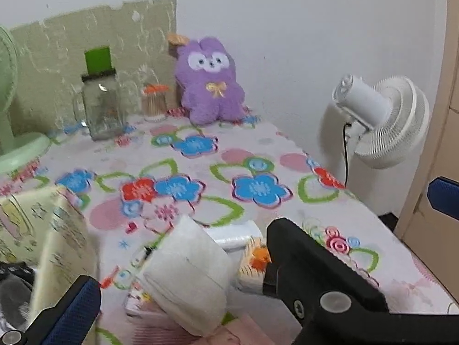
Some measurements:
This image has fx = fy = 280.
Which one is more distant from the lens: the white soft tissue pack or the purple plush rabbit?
The farther one is the purple plush rabbit.
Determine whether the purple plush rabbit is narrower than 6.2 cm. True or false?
False
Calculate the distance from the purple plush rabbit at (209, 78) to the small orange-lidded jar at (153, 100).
Straight line: 13.0 cm.
